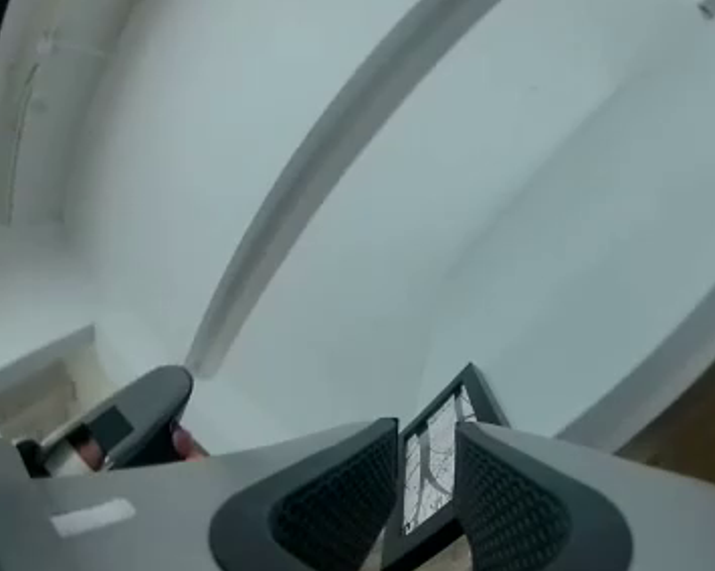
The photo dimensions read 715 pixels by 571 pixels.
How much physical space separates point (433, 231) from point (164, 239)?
127.1 cm

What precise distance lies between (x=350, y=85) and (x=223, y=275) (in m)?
0.922

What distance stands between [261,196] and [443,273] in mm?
739

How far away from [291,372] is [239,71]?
134.1 cm

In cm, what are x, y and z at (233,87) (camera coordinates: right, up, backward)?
(-51.0, 74.3, -105.8)

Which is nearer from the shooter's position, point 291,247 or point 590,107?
point 590,107

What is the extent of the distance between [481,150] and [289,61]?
741mm

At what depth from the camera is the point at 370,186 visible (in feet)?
3.591

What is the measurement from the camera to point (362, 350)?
1335 millimetres

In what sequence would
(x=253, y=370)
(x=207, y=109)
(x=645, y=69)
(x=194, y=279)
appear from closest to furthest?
(x=645, y=69) → (x=207, y=109) → (x=194, y=279) → (x=253, y=370)

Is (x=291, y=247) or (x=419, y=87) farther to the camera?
(x=291, y=247)

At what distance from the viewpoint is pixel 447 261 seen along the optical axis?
3.498 feet

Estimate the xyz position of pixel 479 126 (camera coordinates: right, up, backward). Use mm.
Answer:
(385, 538, -881)

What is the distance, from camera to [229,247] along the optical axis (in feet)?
4.184

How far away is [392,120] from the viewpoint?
0.988 m

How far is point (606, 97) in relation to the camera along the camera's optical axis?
676 millimetres

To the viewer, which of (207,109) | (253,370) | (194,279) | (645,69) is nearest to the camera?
(645,69)

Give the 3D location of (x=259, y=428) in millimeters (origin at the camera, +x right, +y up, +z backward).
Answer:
(-621, -861, -1797)

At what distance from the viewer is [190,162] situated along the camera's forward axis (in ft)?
4.054

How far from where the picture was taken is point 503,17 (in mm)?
727

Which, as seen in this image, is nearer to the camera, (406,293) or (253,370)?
(406,293)

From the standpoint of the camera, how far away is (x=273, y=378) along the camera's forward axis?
5.280 ft

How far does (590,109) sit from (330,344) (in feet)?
4.539
